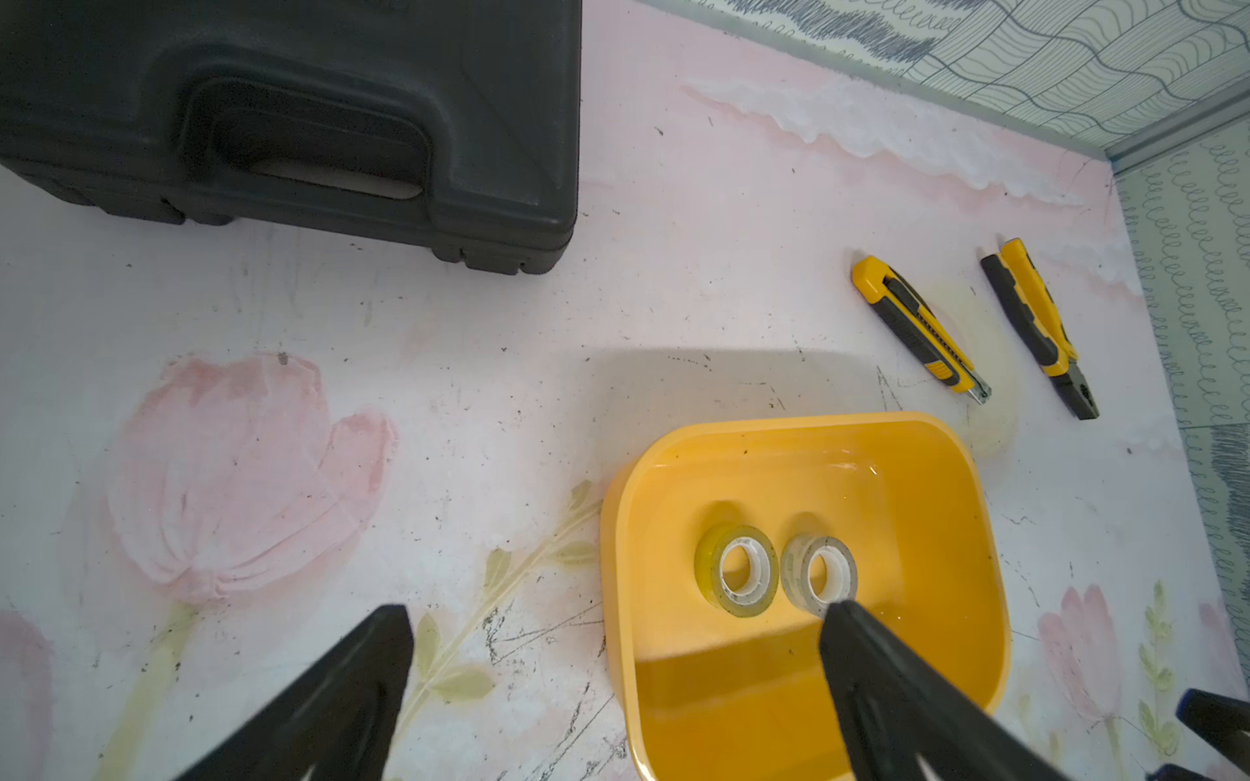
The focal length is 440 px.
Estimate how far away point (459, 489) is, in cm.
23.5
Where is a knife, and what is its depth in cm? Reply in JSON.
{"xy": [918, 330], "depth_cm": 34.9}
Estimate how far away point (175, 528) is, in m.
0.194
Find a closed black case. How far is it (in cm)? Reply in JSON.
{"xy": [337, 135], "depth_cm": 20.8}
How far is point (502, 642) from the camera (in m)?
0.228
